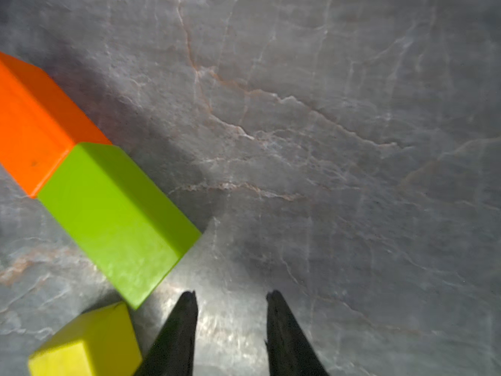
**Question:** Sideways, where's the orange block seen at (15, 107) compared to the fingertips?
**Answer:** Left 8.8cm.

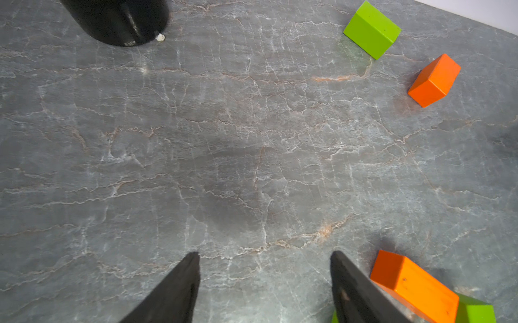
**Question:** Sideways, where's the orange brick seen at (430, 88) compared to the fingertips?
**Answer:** Right 21.2cm.

